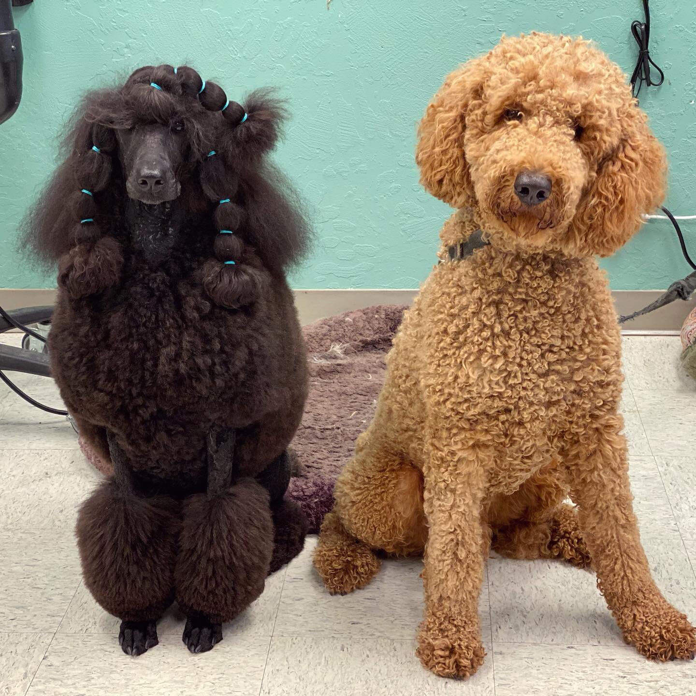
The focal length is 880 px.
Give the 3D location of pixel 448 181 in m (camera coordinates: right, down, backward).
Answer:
(0.14, -0.23, -1.22)

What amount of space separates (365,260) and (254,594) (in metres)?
1.33

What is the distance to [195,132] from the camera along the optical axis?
4.11 feet

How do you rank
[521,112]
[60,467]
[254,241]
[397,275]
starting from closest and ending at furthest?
1. [521,112]
2. [254,241]
3. [60,467]
4. [397,275]

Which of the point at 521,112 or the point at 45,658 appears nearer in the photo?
the point at 521,112

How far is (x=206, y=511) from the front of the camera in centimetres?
143

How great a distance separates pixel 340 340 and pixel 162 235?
1205mm

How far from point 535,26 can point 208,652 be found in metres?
1.74

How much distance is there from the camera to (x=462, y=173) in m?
1.21

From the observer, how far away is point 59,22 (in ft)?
7.68

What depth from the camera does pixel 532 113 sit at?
113 centimetres

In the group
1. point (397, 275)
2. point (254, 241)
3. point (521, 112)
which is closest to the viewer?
point (521, 112)

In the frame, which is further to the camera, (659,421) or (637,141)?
(659,421)

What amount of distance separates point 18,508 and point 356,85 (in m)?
1.38

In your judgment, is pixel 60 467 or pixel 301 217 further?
pixel 60 467

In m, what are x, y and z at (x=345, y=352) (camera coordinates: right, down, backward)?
(-0.01, 0.01, -2.45)

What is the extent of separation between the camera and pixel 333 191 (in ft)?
8.26

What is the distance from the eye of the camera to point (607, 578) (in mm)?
1418

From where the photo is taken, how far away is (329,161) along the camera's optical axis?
97.5 inches

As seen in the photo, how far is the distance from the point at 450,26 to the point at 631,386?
106cm

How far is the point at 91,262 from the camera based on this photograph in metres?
1.26

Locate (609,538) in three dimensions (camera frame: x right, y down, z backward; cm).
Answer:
(41, 30, -139)

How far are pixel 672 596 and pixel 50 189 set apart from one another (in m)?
1.25
